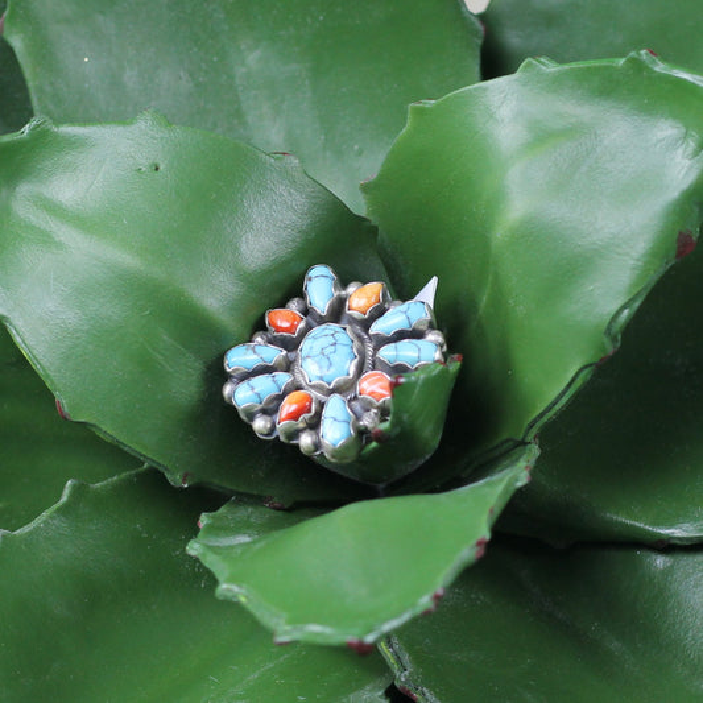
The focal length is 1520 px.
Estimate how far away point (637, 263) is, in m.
0.252
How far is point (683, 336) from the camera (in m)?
0.302
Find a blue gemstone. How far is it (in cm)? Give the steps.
Position in the image: (401, 318)
Edge pixels: (369, 331), (429, 306)
Span in the image = √((429 - 369)² + (331 - 306)²) = 65 px
Physical span ≈ 1.2 cm
Depth = focal length × physical span / span in the image = 1520 × 1.2 / 65 = 28.1 cm
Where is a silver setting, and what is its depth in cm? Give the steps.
Position in the image: (347, 376)
Edge pixels: (268, 437), (431, 278)
Span in the image = √((431 - 268)² + (437 - 278)²) = 228 px
Physical span ≈ 4.1 cm
Depth = focal length × physical span / span in the image = 1520 × 4.1 / 228 = 27.3 cm
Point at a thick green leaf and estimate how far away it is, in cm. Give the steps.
Position in the image: (352, 557)
Edge pixels: (218, 588), (526, 478)
Span in the image = √((526 - 218)² + (588 - 478)²) = 327 px
Physical span ≈ 5.0 cm
Depth = focal length × physical span / span in the image = 1520 × 5.0 / 327 = 23.2 cm
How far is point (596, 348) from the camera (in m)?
0.255
